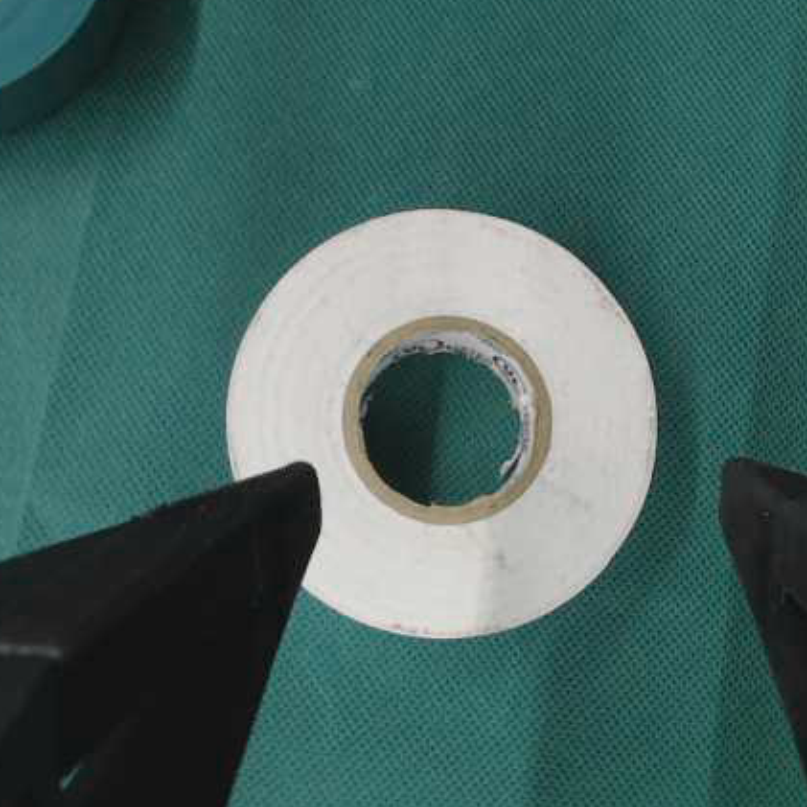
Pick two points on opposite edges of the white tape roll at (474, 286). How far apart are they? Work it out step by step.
Real size ≈ 7.5 cm
Edges: (332, 240), (562, 603)
Apparent size = √((562 - 332)² + (603 - 240)²) = 430 px
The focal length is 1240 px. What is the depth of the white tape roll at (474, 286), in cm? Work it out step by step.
Depth = focal length · real size / apparent size = 1240 · 7.5 / 430 = 21.6 cm
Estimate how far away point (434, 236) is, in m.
0.22
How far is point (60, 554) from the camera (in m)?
0.11
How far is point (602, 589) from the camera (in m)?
0.24
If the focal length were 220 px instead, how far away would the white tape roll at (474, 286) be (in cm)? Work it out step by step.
Depth = focal length · real size / apparent size = 220 · 7.5 / 430 = 3.8 cm
